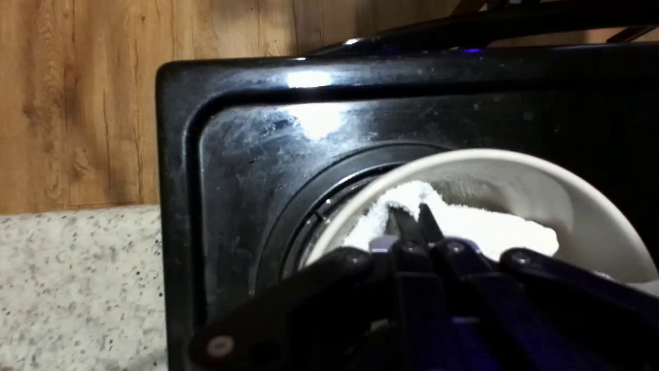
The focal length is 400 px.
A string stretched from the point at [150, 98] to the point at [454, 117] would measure 112.0 centimetres.
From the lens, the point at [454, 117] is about 25.2 centimetres away.
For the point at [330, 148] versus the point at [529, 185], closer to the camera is the point at [529, 185].
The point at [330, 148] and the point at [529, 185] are 11.7 centimetres apart.
